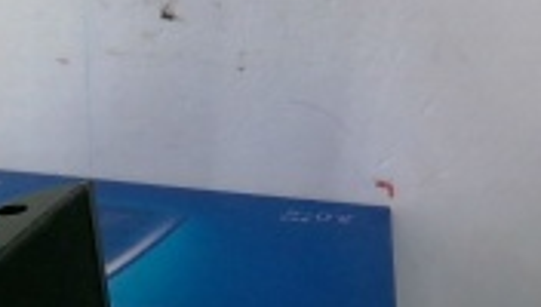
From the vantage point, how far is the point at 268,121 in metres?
0.340

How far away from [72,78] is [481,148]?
20.7 centimetres

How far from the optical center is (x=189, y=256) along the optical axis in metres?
0.255

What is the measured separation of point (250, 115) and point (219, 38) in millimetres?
40

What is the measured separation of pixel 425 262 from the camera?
34.3 cm

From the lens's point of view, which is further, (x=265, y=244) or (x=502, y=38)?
(x=502, y=38)

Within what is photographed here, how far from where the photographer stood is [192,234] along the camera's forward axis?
0.923ft

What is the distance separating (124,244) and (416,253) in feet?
0.504

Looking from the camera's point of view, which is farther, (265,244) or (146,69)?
(146,69)

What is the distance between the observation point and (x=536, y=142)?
322 mm

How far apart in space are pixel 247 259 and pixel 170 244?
0.109ft

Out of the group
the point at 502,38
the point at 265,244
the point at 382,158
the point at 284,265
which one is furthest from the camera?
the point at 382,158

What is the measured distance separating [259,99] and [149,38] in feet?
0.200

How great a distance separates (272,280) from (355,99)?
0.125m

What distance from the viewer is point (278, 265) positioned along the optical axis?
252mm

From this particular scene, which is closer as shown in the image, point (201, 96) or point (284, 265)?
point (284, 265)

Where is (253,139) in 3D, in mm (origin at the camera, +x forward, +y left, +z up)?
(343, 7, 7)

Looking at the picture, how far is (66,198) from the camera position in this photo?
9.1 cm

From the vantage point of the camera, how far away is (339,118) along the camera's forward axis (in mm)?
334

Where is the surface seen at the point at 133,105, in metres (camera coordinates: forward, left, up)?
(0.348, 0.067, 0.023)

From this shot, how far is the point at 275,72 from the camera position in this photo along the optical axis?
0.334m

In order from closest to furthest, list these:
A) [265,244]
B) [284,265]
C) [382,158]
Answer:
[284,265]
[265,244]
[382,158]

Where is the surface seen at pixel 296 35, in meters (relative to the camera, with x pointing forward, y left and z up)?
(0.329, -0.014, 0.057)
